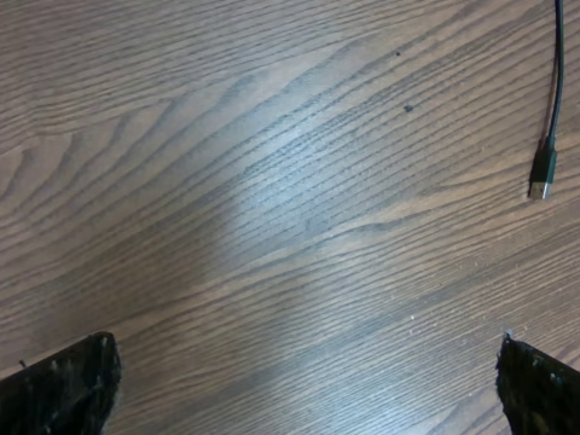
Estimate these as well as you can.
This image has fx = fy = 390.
Q: Estimate the true distance between the point at (468,342) and the point at (284,386). Give it in millimeters. Just the number.
A: 144
Q: Estimate how far from the lens the point at (175,366) is. Give it in millimeters. Just the number.
A: 268
Q: Range to the point at (520,73) in millimeters? Just the number.
A: 294
